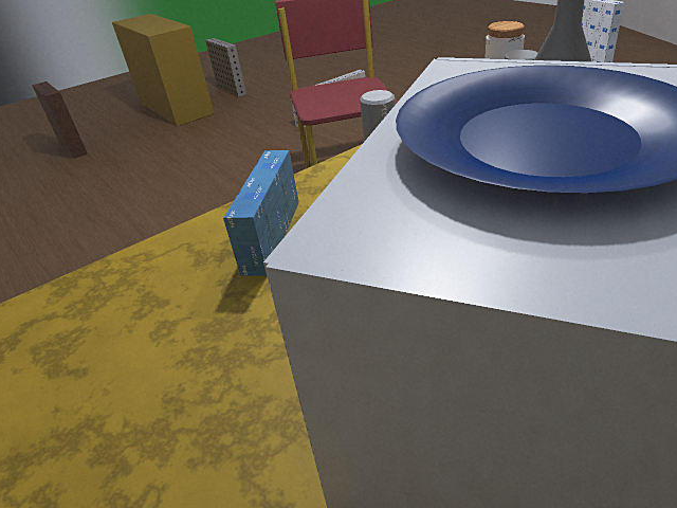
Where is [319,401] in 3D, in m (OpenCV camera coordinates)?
(-0.011, 0.090, 0.315)

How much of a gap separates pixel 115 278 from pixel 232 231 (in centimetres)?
19.0

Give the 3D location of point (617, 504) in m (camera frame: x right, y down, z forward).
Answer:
(0.147, 0.132, 0.262)

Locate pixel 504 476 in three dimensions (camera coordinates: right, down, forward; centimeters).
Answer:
(9.4, 12.7, 28.7)

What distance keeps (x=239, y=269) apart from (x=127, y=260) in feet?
0.583

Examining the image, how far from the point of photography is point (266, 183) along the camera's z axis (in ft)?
2.228

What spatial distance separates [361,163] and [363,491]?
0.751 feet

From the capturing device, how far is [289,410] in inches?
19.57

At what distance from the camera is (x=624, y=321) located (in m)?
0.201

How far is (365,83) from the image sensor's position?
96.90 inches

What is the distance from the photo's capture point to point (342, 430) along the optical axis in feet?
1.065

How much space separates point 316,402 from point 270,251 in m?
0.378

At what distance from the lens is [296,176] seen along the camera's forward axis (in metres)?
0.880

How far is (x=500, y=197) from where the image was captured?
28.7 centimetres

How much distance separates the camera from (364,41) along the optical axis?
2419 millimetres

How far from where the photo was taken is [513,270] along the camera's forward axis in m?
0.236

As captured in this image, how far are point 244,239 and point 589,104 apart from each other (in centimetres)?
41.4
